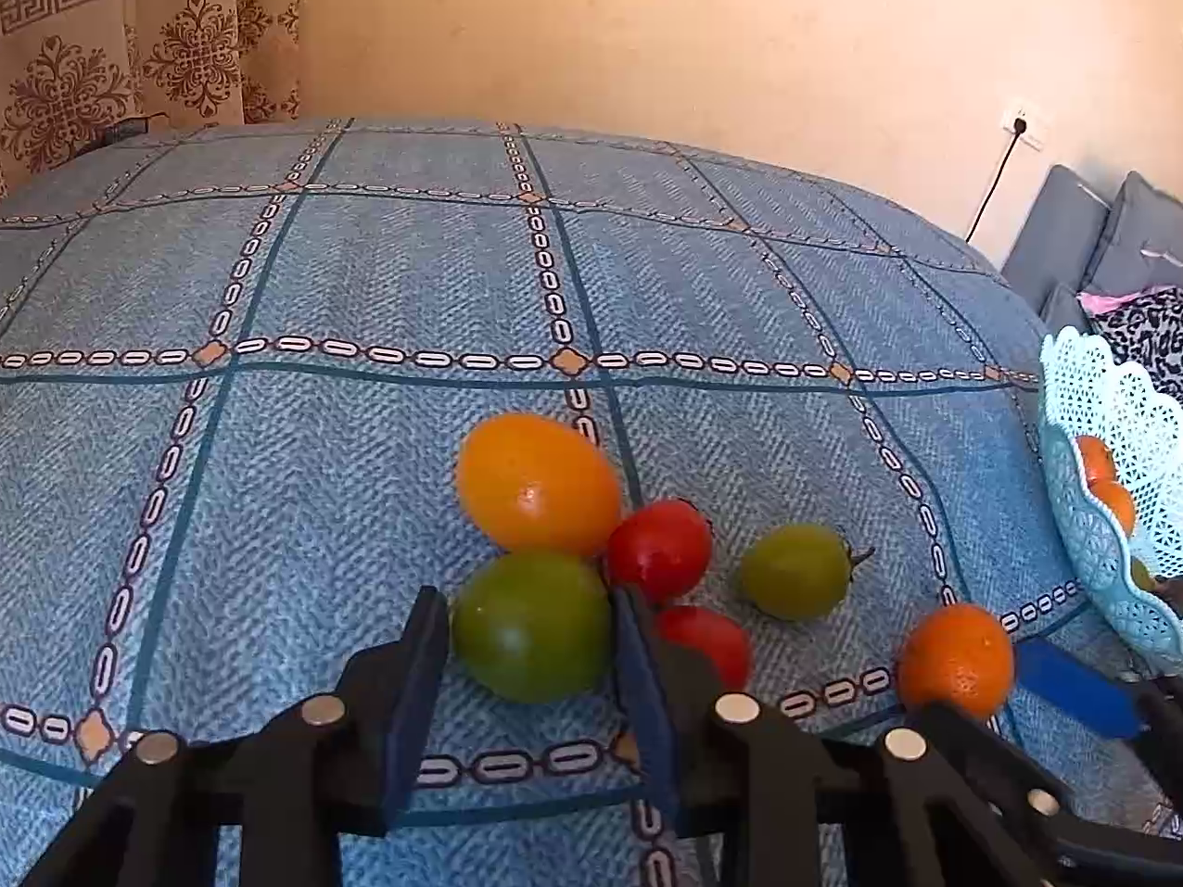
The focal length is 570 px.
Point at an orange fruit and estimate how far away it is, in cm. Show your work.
Position in the image: (533, 481)
Edges: (455, 476), (619, 490)
Apparent size = √((619 − 455)² + (490 − 476)²) = 165 px
Real size ≈ 4.0 cm
Distance from the camera = focal length × real size / apparent size = 570 × 4.0 / 165 = 13.8 cm
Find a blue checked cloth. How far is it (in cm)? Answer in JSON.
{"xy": [136, 468], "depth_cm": 13.9}
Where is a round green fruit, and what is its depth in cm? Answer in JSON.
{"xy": [533, 611], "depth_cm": 10.8}
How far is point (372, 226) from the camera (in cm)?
23.7
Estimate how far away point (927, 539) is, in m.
0.17
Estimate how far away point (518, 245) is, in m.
0.24
